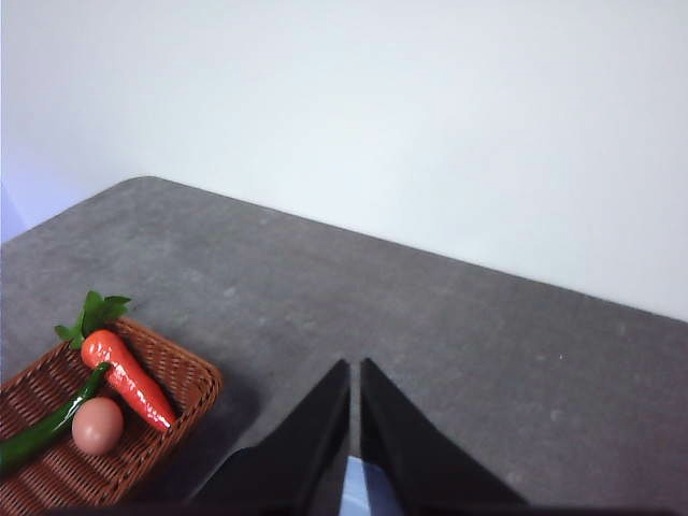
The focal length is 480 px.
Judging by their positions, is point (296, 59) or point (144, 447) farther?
point (296, 59)

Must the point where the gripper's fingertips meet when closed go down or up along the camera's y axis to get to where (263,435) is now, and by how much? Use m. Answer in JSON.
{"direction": "down", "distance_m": 0.149}

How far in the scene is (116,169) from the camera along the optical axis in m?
1.017

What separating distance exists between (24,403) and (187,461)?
164mm

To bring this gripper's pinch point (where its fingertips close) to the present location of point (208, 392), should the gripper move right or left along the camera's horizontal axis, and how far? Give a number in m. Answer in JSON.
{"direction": "left", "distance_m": 0.132}

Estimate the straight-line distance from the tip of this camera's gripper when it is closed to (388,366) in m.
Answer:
0.433

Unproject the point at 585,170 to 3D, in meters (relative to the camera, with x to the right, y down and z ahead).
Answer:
(0.257, -0.095, 0.539)

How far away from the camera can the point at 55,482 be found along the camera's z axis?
42.5 cm

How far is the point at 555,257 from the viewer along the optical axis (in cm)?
61.5

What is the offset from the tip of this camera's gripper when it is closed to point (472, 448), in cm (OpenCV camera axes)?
(11.2, 15.1, 33.4)

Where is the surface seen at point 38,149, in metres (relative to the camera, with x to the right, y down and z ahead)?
(-0.729, -0.247, 1.128)

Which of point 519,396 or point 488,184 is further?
point 488,184

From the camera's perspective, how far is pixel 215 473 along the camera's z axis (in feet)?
1.478

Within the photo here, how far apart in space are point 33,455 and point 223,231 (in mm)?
427

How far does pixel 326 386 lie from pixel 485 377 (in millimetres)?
456

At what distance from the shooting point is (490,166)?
59.5 cm

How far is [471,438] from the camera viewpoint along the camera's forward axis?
46.6 cm

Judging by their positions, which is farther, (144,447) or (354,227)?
(354,227)

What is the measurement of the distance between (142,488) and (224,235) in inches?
17.05

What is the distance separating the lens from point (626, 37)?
45.6cm

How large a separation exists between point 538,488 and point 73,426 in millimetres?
416

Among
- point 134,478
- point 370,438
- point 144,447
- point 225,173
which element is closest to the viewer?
point 370,438

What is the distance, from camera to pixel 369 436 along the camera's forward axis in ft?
0.316

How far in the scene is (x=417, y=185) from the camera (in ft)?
2.185

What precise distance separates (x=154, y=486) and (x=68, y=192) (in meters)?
0.953

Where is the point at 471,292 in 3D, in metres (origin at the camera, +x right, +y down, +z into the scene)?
(0.155, 0.048, 0.633)

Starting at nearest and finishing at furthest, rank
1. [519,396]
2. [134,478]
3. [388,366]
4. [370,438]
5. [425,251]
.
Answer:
[370,438]
[134,478]
[519,396]
[388,366]
[425,251]
